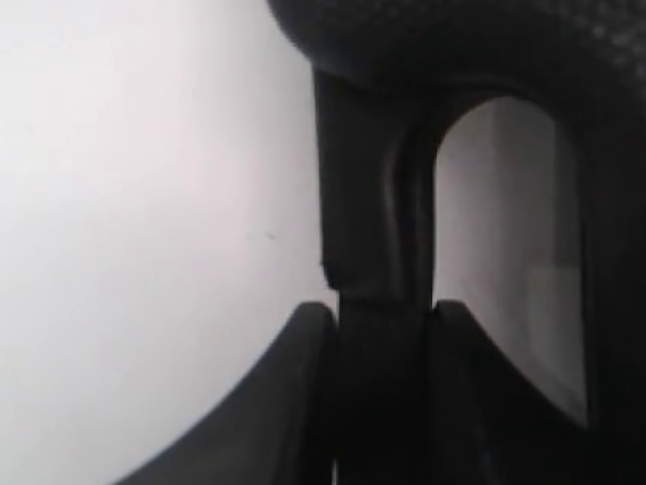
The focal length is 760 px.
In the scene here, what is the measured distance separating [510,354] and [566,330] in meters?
0.012

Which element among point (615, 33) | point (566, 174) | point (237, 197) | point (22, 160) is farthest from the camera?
point (22, 160)

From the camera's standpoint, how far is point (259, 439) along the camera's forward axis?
7.9 cm

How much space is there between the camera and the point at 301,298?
0.535 ft

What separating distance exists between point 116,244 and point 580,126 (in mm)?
126

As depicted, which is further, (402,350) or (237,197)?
(237,197)

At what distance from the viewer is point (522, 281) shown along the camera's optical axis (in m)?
0.144

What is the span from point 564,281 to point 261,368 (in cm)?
6.9

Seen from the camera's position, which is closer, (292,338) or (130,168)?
(292,338)

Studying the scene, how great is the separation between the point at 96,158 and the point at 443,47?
118 millimetres

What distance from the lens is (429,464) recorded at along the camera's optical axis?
114 mm

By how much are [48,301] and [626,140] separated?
15.3 centimetres

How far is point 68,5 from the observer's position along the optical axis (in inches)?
6.99

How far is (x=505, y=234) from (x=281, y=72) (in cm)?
5.7

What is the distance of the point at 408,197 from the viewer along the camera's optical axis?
0.109 metres

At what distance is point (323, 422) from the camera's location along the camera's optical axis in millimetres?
102

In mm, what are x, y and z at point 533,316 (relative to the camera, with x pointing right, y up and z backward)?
(40, -14, -144)

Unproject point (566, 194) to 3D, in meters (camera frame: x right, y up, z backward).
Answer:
(0.045, 0.009, -0.138)

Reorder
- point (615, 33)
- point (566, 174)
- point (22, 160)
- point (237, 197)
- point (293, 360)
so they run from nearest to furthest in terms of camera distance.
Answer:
1. point (615, 33)
2. point (293, 360)
3. point (566, 174)
4. point (237, 197)
5. point (22, 160)

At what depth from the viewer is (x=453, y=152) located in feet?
0.478

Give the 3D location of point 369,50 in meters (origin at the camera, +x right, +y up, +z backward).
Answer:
(0.005, 0.022, -0.085)

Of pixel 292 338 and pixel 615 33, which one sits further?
pixel 292 338

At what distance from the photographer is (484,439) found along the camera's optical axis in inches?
3.06
